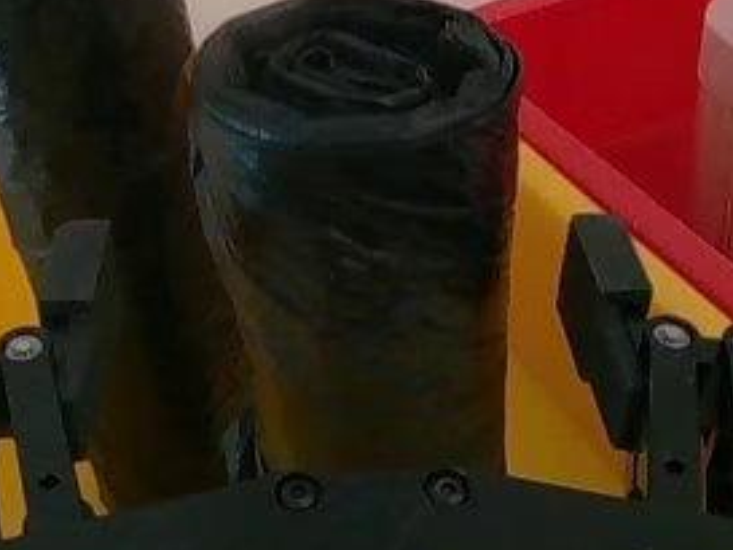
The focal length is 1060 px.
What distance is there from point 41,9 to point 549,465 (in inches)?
7.59

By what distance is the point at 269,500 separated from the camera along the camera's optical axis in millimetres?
124

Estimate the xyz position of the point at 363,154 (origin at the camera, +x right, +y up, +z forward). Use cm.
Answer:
(0.0, 1.6, 13.7)

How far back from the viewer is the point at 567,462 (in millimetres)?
310

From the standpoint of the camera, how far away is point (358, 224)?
0.476 ft

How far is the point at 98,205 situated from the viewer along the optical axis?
220 mm

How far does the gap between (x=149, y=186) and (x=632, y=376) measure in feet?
0.367

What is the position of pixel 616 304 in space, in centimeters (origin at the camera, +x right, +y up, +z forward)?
(3.8, -0.4, 16.7)

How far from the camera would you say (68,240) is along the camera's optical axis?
0.172 metres

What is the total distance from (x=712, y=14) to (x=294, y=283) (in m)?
0.226

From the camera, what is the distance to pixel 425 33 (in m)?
0.158

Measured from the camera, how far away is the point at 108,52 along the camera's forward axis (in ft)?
0.664

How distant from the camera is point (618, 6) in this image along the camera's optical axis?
40.7 cm

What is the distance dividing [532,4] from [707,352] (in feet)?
0.865
